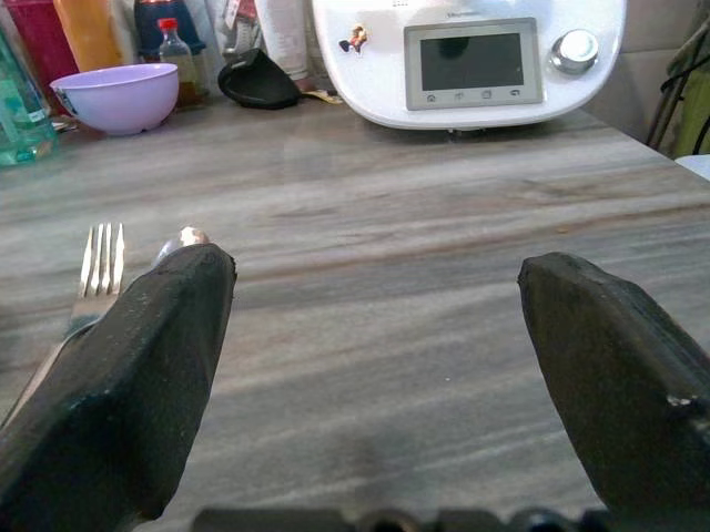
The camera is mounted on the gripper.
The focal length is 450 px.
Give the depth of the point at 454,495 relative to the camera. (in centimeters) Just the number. 14.2
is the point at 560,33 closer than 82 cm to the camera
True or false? true
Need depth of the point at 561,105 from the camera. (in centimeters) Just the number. 39.7
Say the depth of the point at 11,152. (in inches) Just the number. 17.8
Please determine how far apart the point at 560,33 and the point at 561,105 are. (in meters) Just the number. 0.065
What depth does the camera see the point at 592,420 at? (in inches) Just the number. 2.9
